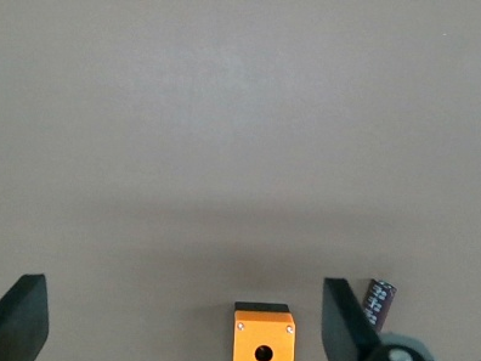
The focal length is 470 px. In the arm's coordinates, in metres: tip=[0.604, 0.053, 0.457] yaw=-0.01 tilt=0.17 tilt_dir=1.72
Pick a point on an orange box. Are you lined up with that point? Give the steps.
Orange box: at (264, 326)
Going straight down, the gripper lands at: (219, 180)
Error right in the picture ≈ 0.054 m
Error up in the picture ≈ -0.169 m
Picture right, in the arm's axes = (cos(yaw), sin(yaw)) = (cos(-0.01), sin(-0.01)) = (1.000, -0.010)
Picture up, in the arm's axes = (-sin(yaw), cos(yaw)) = (0.010, 1.000)
Move = error right × picture right + error up × picture up = 0.054 × (1.000, -0.010) + (-0.169) × (0.010, 1.000) = (0.052, -0.170) m
New position = tip + move = (0.604, 0.053) + (0.052, -0.170) = (0.656, -0.117) m
Distance to move = √(0.052² + (-0.170)²) = 0.178 m
Lined up (within 0.02 m)? 0.178 ≥ 0.02, so no
